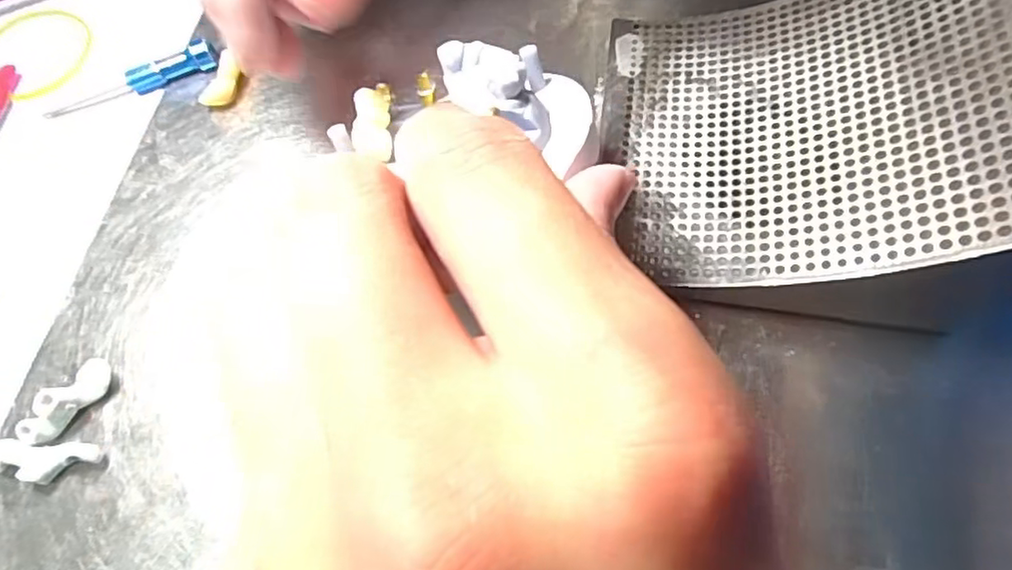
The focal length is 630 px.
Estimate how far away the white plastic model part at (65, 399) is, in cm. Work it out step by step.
Edges: (19, 440), (108, 361)
True size parallel to the image plane ≈ 3.1 cm
Size in pixels = √((108 − 19)² + (440 − 361)²) = 119 px
Distance from the camera = focal length × true size / size in pixels = 630 × 3.1 / 119 = 16.4 cm
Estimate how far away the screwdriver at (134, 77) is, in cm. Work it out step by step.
Edges: (44, 114), (219, 54)
True size parallel to the image plane ≈ 6.2 cm
Size in pixels = √((219 − 44)² + (114 − 54)²) = 185 px
Distance from the camera = focal length × true size / size in pixels = 630 × 6.2 / 185 = 21.1 cm
